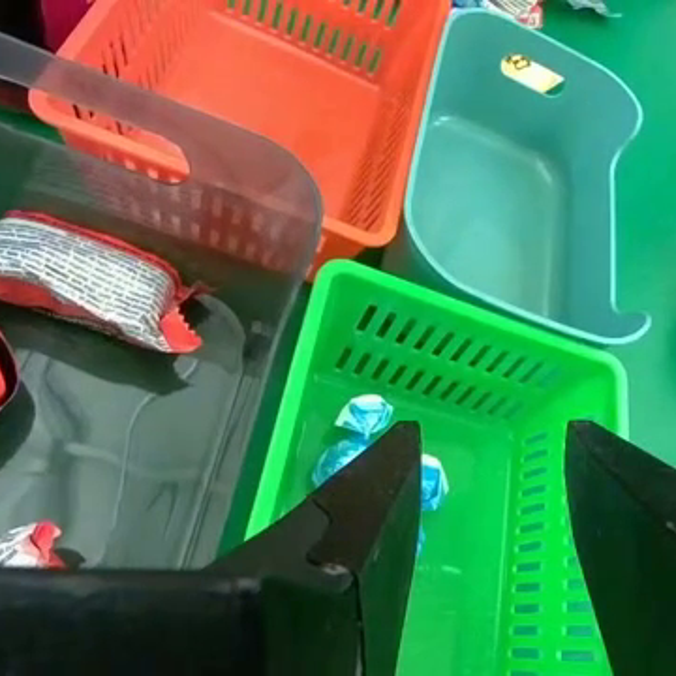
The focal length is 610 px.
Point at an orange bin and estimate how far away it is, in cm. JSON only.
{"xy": [305, 68], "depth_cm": 29.1}
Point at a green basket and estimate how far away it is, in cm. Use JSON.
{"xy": [479, 376], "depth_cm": 22.4}
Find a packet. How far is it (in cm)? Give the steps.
Position in the image: (49, 265)
Edge pixels: (73, 319), (99, 233)
Apparent span = √((99 − 73)² + (319 − 233)²) = 90 px
Physical span ≈ 2.9 cm
Depth = focal length × physical span / apparent span = 610 × 2.9 / 90 = 19.7 cm
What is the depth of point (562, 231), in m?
0.306
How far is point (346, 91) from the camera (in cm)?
29.6
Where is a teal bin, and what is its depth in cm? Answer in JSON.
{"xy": [506, 243], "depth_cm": 29.6}
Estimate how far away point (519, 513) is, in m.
0.231
